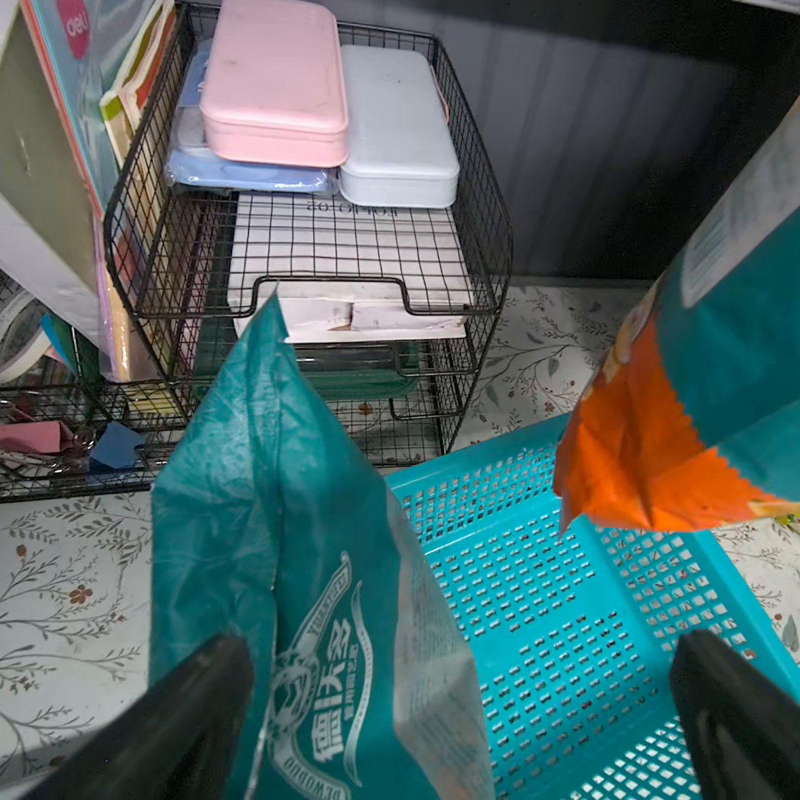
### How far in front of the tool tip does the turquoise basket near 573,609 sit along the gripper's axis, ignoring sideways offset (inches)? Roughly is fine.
Around 9 in forward.

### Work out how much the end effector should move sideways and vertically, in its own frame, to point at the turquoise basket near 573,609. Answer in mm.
Move the gripper 109 mm to the right and 258 mm down.

